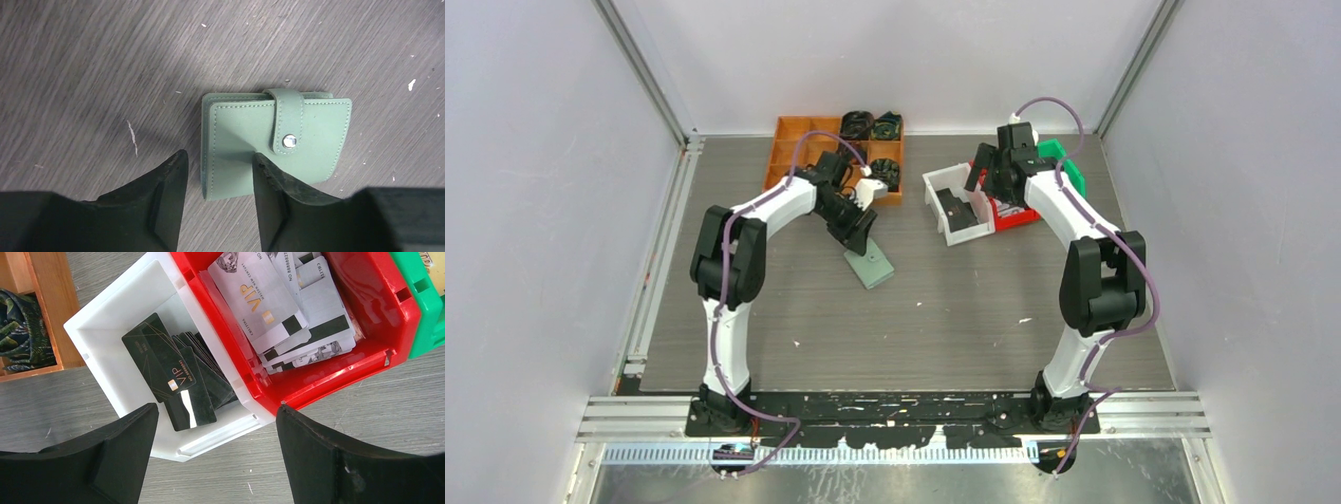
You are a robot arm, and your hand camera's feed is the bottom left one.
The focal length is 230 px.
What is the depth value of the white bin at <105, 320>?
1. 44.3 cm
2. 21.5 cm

2

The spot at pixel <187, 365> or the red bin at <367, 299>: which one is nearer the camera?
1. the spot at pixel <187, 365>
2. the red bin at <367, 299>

2

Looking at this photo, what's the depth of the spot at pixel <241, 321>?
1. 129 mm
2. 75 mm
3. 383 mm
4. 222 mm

4

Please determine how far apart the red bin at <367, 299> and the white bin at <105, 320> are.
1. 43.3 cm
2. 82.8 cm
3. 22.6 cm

3

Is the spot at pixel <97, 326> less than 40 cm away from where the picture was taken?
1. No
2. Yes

2

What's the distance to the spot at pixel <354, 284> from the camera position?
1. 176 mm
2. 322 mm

1

